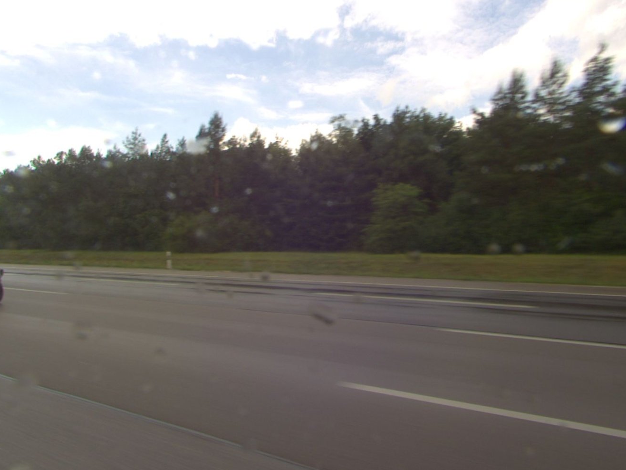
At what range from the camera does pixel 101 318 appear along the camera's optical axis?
30.1 ft

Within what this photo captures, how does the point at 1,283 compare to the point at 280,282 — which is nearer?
the point at 1,283

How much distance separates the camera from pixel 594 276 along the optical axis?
19863 millimetres

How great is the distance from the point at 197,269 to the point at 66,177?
31074 millimetres

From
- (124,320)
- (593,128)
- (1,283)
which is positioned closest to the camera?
(124,320)

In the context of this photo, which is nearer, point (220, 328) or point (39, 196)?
point (220, 328)

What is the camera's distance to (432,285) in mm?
16759

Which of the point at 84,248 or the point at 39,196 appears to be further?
the point at 39,196

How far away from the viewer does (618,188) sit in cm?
2714

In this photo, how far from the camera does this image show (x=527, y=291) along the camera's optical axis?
14353mm

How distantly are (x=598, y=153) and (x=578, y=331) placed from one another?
77.8 feet

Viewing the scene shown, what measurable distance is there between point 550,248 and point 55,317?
2526 cm

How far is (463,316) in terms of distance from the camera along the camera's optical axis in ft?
31.1

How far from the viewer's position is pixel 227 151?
42.2 m

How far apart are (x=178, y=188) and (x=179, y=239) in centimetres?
1274

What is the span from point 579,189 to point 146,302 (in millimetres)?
25173

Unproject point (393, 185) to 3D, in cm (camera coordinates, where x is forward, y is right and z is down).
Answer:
(3768, 648, -382)

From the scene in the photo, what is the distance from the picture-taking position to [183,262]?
1321 inches

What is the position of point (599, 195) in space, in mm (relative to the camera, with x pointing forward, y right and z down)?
(25431, 15494, -2046)

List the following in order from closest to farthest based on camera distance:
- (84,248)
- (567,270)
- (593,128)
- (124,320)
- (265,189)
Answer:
(124,320)
(567,270)
(593,128)
(265,189)
(84,248)

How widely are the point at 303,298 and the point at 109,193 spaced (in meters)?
44.7

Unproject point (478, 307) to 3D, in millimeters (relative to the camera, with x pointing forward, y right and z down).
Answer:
(10921, 3873, 1618)

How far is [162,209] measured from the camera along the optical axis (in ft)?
148
